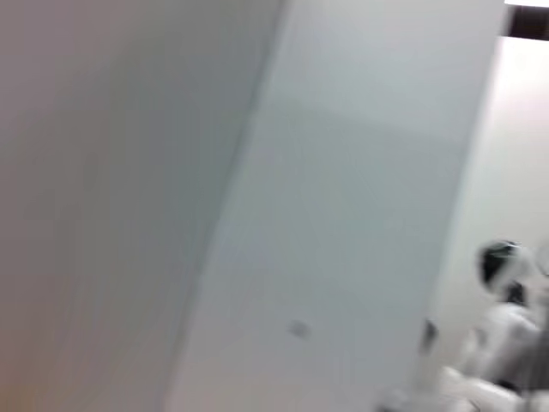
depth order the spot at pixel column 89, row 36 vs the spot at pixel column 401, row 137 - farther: the spot at pixel column 401, row 137
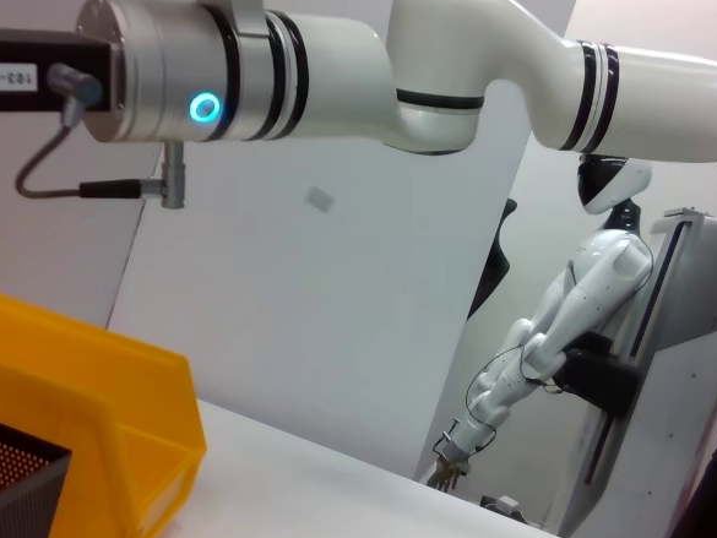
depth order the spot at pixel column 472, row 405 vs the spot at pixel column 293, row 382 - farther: the spot at pixel column 472, row 405
